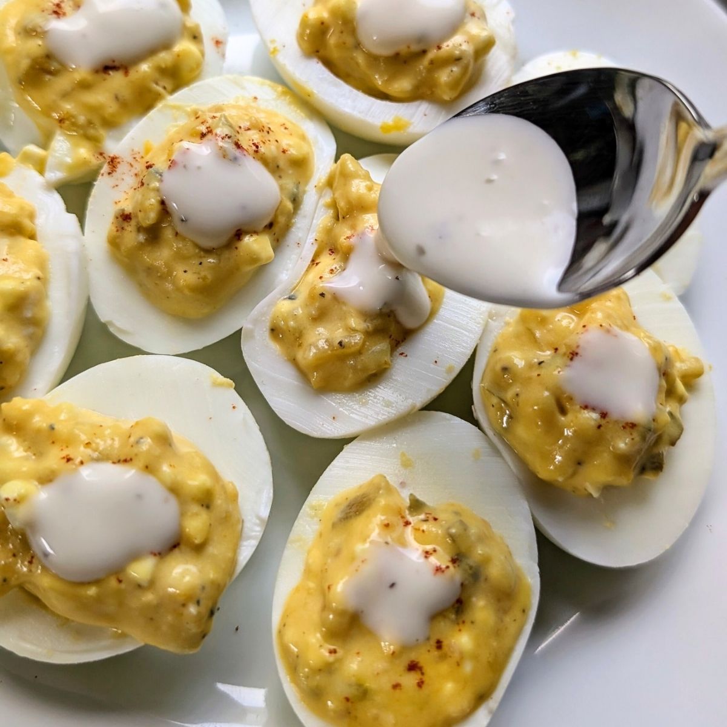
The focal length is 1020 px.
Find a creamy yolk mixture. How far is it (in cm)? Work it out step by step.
Location: (324, 313)
Opposite edges: (333, 389), (350, 156)
Apparent size = √((350 - 333)² + (389 - 156)²) = 234 px
Physical size ≈ 4.2 cm
Distance from the camera = focal length × physical size / apparent size = 1020 × 4.2 / 234 = 18.3 cm
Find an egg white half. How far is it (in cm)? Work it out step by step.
Location: (643, 499)
Opposite edges: (606, 564), (653, 272)
Apparent size = √((653 - 606)² + (564 - 272)²) = 296 px
Physical size ≈ 5.3 cm
Distance from the camera = focal length × physical size / apparent size = 1020 × 5.3 / 296 = 18.3 cm
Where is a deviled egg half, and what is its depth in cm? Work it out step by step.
Location: (601, 418)
Opposite edges: (570, 308), (643, 560)
Apparent size = √((643 - 570)² + (560 - 308)²) = 262 px
Physical size ≈ 4.7 cm
Distance from the camera = focal length × physical size / apparent size = 1020 × 4.7 / 262 = 18.3 cm
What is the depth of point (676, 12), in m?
0.211
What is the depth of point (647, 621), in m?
0.187
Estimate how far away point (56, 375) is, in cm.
18.7
